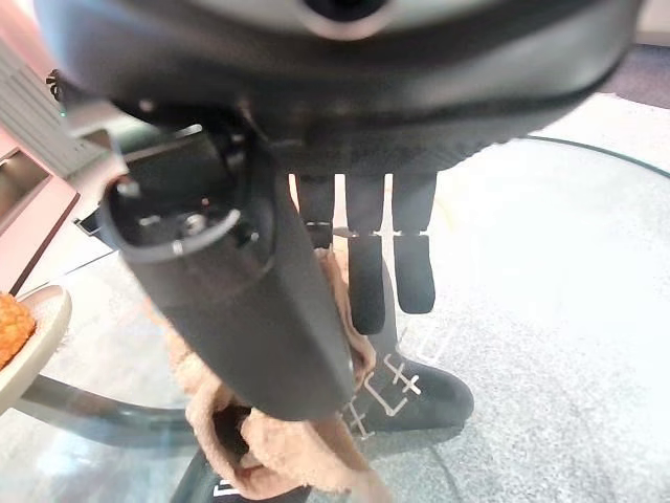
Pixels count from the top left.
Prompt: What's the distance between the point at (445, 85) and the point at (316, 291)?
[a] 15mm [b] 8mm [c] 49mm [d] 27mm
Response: [c]

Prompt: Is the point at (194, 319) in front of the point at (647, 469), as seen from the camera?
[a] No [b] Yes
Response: [b]

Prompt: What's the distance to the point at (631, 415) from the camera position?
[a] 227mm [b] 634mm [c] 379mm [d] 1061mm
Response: [c]

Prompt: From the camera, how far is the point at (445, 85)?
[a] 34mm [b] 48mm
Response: [b]

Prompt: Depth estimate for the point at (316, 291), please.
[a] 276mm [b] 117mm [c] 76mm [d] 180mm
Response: [c]

